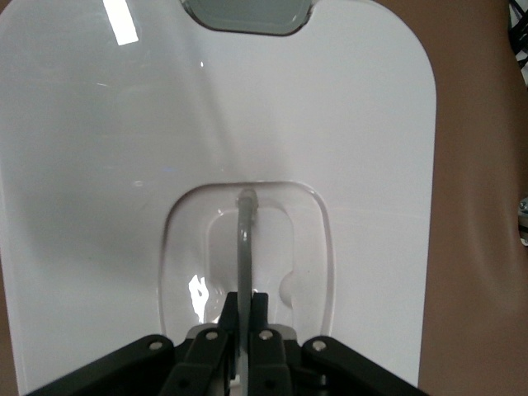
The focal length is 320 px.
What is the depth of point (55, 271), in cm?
15.2
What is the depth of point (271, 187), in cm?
17.5
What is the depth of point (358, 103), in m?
0.17
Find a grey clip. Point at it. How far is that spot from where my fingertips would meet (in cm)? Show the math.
Where the fingertips would meet: at (246, 322), depth ~ 16.4 cm
Grey clip: at (247, 16), depth ~ 15.5 cm
Forward = object depth - fingertip depth = 15.5 - 16.4 = -0.9 cm
Right of the fingertips ~ 0.1 cm
Down from the fingertips ~ -15.2 cm
Distance = sqrt(forward**2 + right**2 + down**2) = sqrt((-0.9)**2 + 0.1**2 + (-15.2)**2) = 15.2 cm
